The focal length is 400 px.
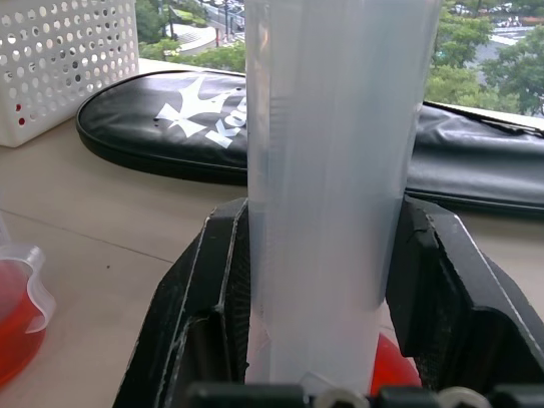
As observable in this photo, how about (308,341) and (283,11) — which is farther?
(308,341)

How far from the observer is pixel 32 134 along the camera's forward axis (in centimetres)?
36.4

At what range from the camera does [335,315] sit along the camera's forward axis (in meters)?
0.087

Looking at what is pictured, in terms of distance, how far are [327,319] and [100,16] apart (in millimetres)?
428

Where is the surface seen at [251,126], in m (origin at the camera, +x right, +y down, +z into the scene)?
(-0.004, -0.015, 0.077)

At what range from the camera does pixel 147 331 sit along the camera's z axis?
60 mm

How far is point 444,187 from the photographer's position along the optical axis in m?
0.287

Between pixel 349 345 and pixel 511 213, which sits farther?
pixel 511 213

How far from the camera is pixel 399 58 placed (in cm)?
6.8

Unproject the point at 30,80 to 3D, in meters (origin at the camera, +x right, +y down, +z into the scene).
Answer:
(-0.215, -0.110, 0.348)

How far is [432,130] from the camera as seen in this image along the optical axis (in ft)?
1.111

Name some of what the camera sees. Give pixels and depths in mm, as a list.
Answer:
- syringe [331,152]: 72 mm
- black bag [189,128]: 355 mm

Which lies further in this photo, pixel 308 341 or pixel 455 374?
pixel 308 341

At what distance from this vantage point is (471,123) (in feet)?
1.143

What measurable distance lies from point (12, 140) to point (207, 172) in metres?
0.192

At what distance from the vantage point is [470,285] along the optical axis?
6.1 cm

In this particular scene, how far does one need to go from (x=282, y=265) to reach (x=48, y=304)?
0.522 ft
